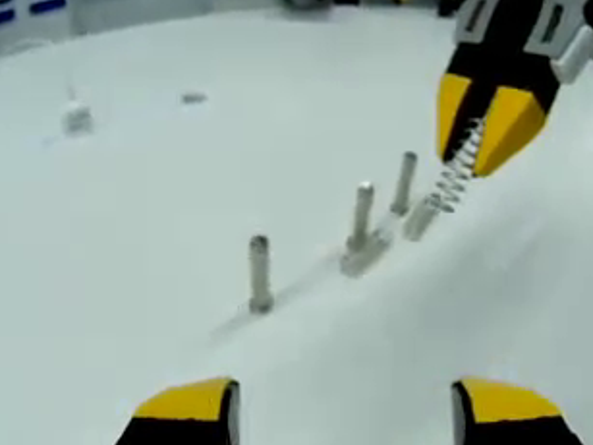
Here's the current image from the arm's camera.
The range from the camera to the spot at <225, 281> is 28.8 cm.
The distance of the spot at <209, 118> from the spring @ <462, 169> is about 37.2 cm.
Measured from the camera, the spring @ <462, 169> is 19.2 cm away.
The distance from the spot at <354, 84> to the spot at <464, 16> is 44.1 cm.
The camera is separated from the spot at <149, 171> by 39.3 cm.
